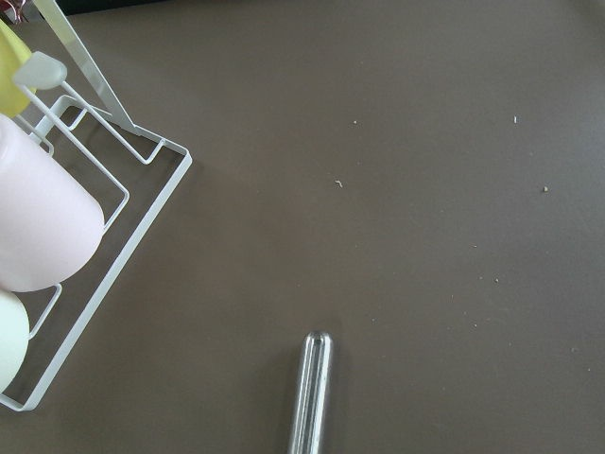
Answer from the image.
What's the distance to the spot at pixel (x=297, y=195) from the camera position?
372 millimeters
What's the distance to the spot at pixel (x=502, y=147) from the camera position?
392 millimeters
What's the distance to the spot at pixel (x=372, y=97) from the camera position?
407 millimeters
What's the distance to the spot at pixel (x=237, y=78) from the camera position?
412 millimeters
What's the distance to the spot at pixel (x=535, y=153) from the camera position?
390 millimeters
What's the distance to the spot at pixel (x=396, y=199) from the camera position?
373 millimeters
